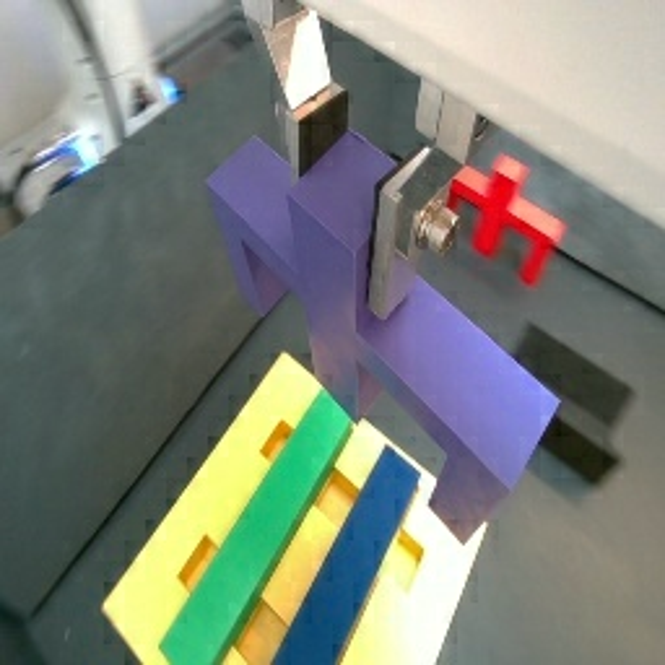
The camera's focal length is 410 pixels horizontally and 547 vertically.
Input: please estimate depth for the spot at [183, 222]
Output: 450 millimetres.
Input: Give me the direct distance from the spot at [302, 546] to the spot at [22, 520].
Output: 252 millimetres.
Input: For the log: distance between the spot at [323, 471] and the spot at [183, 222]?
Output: 260 millimetres.
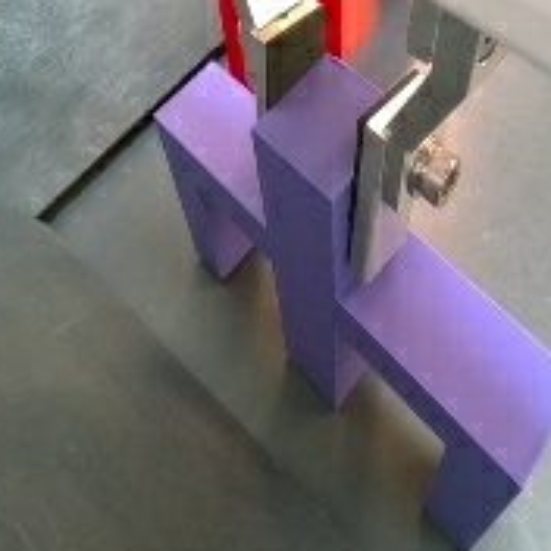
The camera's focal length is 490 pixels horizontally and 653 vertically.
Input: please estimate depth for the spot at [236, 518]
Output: 152 millimetres.
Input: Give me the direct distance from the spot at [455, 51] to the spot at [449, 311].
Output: 74 millimetres.
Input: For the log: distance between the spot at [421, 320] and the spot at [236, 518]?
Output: 75 millimetres.
